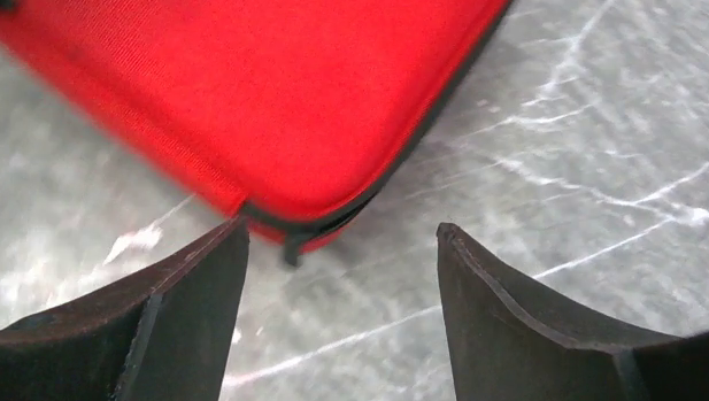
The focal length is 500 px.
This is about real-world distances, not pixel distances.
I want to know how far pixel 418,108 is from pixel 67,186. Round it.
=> around 22 cm
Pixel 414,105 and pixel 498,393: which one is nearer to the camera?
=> pixel 498,393
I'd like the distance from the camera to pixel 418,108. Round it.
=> around 25 cm
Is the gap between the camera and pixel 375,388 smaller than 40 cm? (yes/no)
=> yes
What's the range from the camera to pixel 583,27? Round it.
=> around 37 cm
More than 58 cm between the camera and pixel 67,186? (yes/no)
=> no
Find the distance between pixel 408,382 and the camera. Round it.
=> around 31 cm
